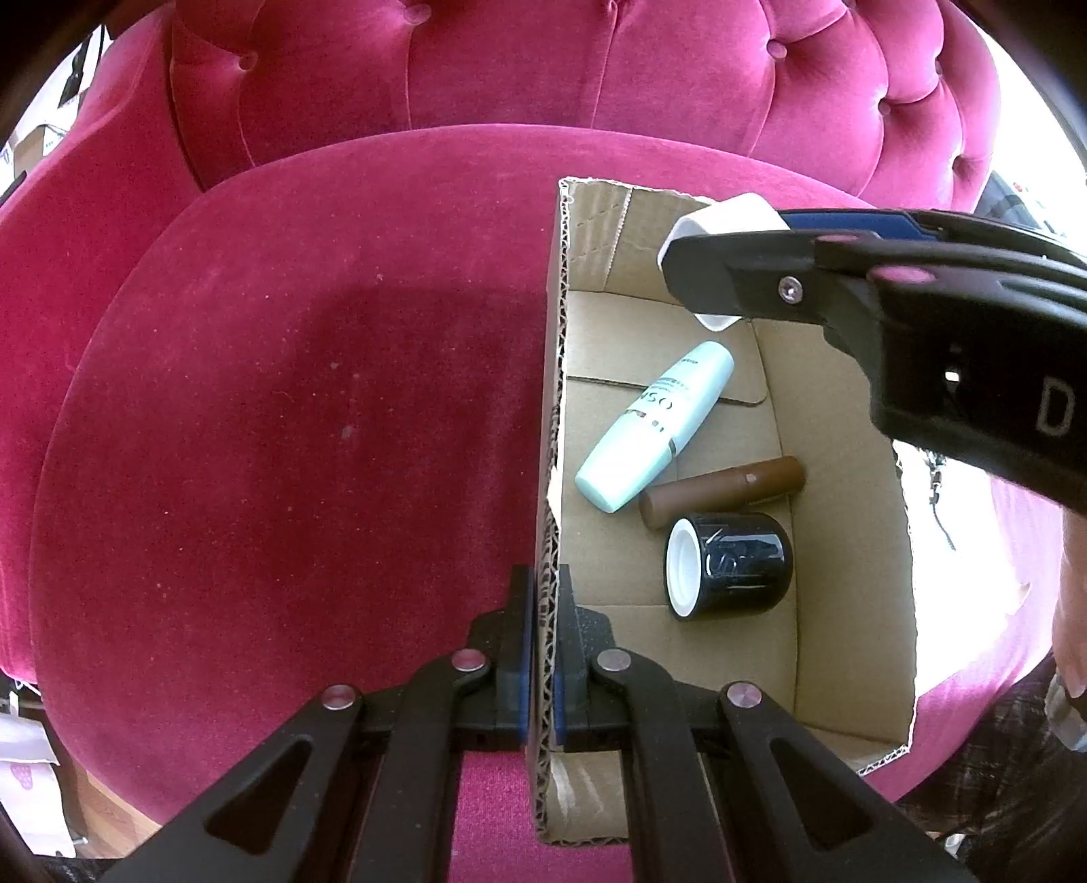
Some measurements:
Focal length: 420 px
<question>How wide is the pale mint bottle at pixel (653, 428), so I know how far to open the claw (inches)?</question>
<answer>Something like 1.0 inches.</answer>
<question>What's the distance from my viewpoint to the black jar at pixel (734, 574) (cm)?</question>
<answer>Roughly 11.6 centimeters from the viewpoint.</answer>
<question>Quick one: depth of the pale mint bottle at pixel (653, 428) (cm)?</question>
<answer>About 14.3 centimeters.</answer>
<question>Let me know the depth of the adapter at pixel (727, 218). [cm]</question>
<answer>Looks like 7.9 centimeters.</answer>
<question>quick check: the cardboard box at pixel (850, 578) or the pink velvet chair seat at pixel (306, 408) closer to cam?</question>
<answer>The cardboard box sits closer.</answer>
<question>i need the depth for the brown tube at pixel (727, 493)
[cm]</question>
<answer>The brown tube at pixel (727, 493) sits about 14.6 centimeters away.</answer>
